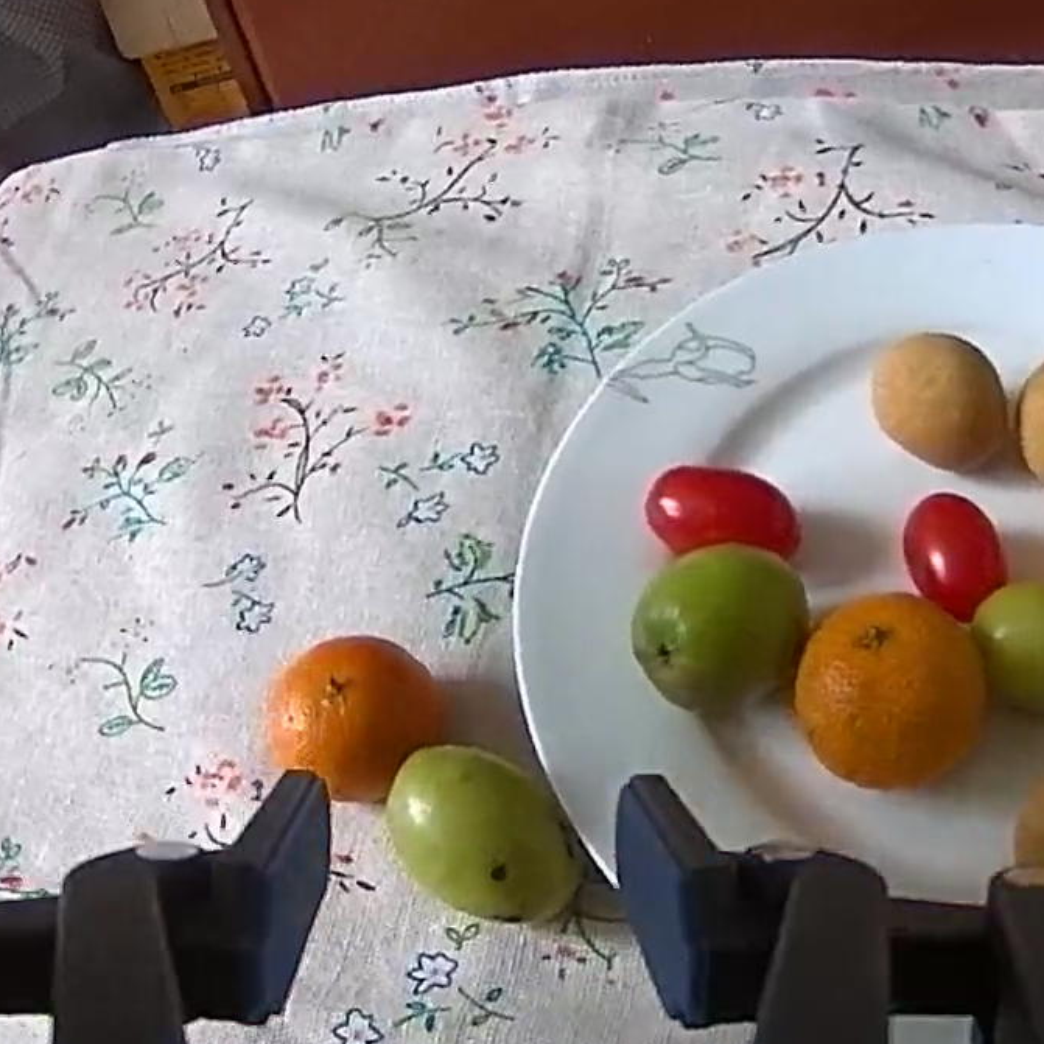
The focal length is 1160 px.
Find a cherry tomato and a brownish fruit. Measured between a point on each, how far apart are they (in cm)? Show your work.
Cherry tomato: at (700, 503), depth ≈ 22.5 cm
Brownish fruit: at (934, 391), depth ≈ 22.2 cm
Difference across the image ≈ 5.5 cm
Depth difference = 22.5 - 22.2 = 0.3 cm
Distance = √(difference across the image² + depth difference²) = √(5.5² + 0.3²) = 5.5 cm
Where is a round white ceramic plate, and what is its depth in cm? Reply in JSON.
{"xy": [761, 377], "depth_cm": 25.8}
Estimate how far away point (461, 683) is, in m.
0.237
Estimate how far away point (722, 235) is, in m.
0.309
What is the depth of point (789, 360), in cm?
26.0
